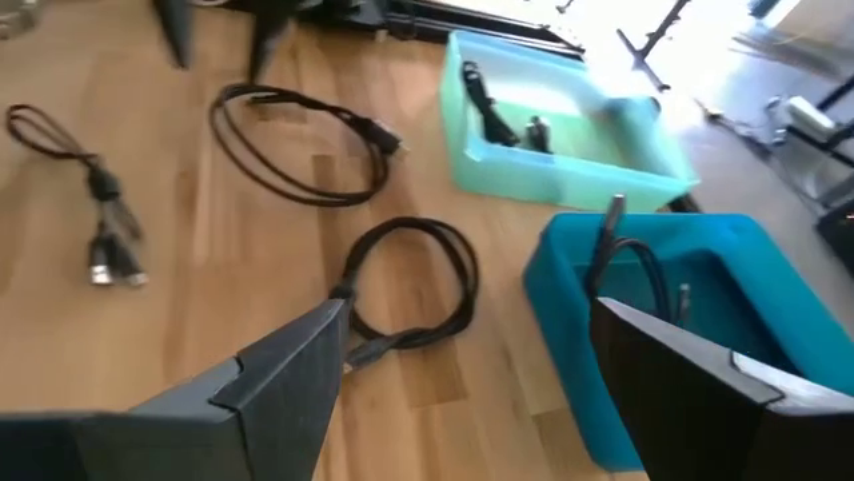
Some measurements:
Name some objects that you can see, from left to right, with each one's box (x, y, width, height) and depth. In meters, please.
- black cable: [5, 104, 142, 182], 0.273 m
- black cable: [208, 83, 194, 124], 0.402 m
- black cable: [330, 216, 149, 154], 0.374 m
- teal plastic bin: [440, 32, 259, 180], 0.546 m
- black cable: [460, 60, 60, 87], 0.433 m
- teal plastic bin: [523, 212, 331, 260], 0.433 m
- black cable: [586, 238, 92, 85], 0.367 m

